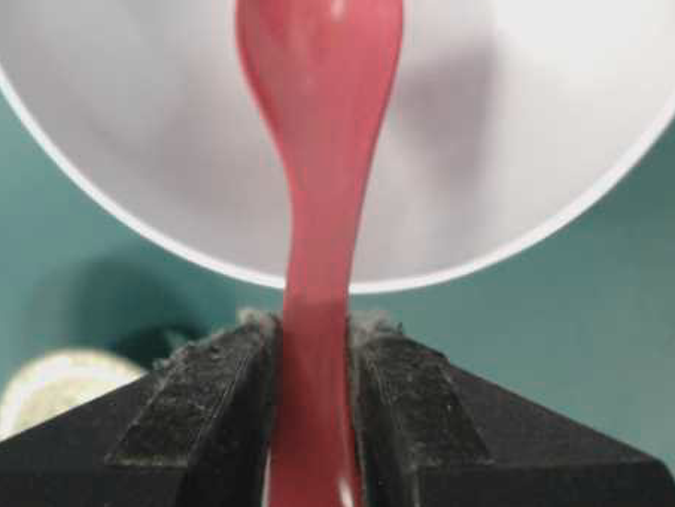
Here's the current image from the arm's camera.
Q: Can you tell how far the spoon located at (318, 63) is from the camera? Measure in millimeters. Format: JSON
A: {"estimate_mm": 172}
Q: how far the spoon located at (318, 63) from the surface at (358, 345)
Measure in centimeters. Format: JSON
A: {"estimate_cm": 5.9}
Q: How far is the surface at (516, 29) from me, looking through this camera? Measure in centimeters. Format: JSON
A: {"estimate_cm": 21.9}
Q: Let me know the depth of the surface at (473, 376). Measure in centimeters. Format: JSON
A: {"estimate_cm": 11.8}
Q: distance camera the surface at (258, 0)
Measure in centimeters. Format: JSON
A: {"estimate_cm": 17.9}
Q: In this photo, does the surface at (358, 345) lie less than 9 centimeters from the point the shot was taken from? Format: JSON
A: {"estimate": false}
